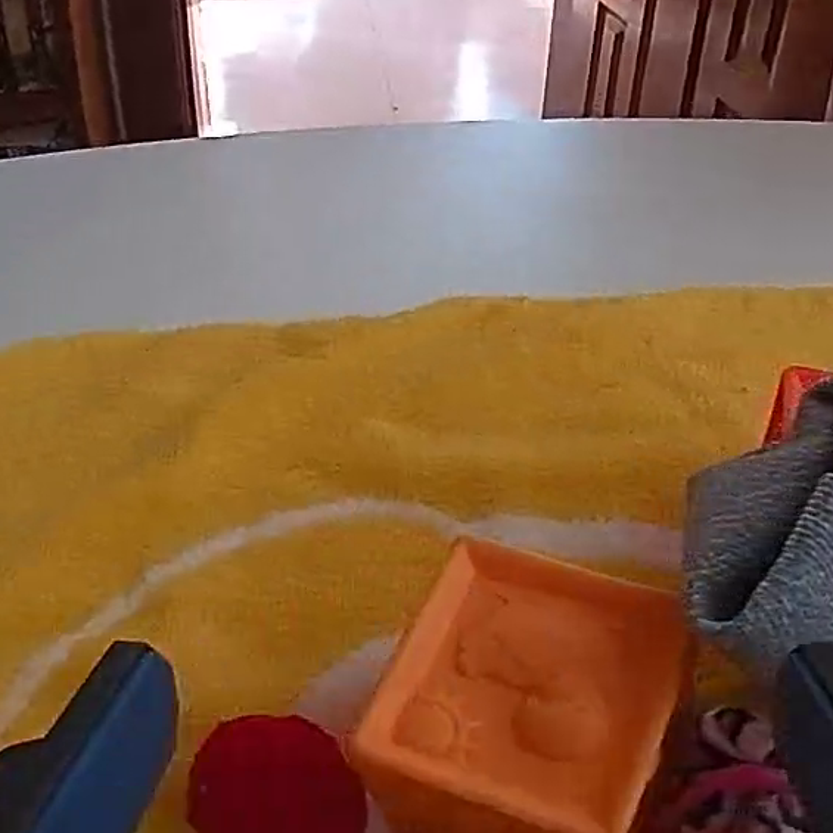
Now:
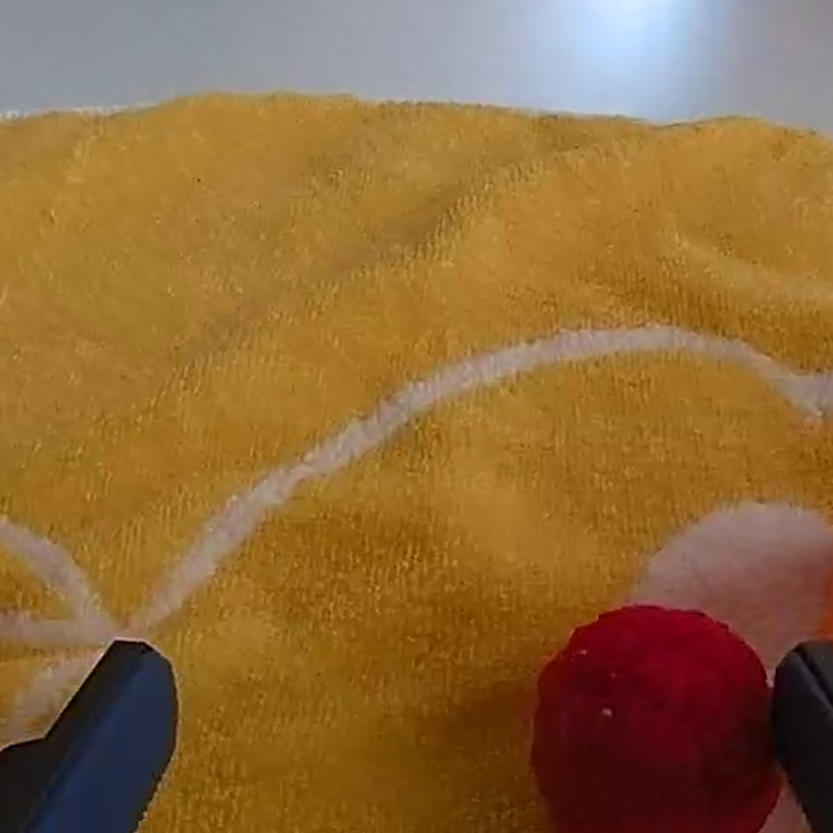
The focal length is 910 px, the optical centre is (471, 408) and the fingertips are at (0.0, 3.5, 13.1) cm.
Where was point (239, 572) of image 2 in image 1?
[38, 706]
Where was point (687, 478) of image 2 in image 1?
[357, 616]
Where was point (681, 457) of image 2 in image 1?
[355, 600]
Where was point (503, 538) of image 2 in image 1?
[213, 672]
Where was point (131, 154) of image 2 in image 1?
out of view
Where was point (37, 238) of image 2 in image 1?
out of view
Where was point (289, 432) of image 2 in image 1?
[73, 607]
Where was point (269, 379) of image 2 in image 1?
[59, 569]
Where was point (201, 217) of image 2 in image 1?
[18, 446]
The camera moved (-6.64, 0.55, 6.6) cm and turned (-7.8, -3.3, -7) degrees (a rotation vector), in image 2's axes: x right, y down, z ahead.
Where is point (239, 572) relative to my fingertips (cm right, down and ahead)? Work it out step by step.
In image 1: (38, 706)
Lens distortion: too large to triangulate
Estimated depth: about 15.7 cm
Right of the camera = (x - centre x) * depth / focal length = (239 - 471) * 15.7 / 910 = -4.0 cm
Down from the camera = (y - centre y) * depth / focal length = (572 - 408) * 15.7 / 910 = 2.8 cm
Offset = (right, down, depth) - fingertips = (-4.0, 2.8, 15.7) - (0.0, 3.5, 13.1) = (-4.0, -0.7, 2.6) cm
Between the fingers? no
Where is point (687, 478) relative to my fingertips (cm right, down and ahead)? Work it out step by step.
In image 1: (357, 616)
Lens distortion: small
Without the rotation = (357, 616) rotated by (7.8, 3.3, 7) degrees = (395, 476)
Disparity in x = 395 - 687 = -292 px
Pixels from centre = 395 - 471 = -76 px
Depth = (focal length * move right - pixels from centre * move ahead) / disparity = (910 * (-6.64) - (-76) * 6.6) / (-292) = (-6042.4 - (-501.6)) / (-292) = -5540.8 / (-292) = 19.0 cm
Right of the camera = (x - centre x) * depth / focal length = (687 - 471) * 19.0 / 910 = 4.5 cm
Down from the camera = (y - centre y) * depth / focal length = (478 - 408) * 19.0 / 910 = 1.5 cm
Offset = (right, down, depth) - fingertips = (4.5, 1.5, 19.0) - (0.0, 3.5, 13.1) = (4.5, -2.0, 5.9) cm
Between the fingers? no
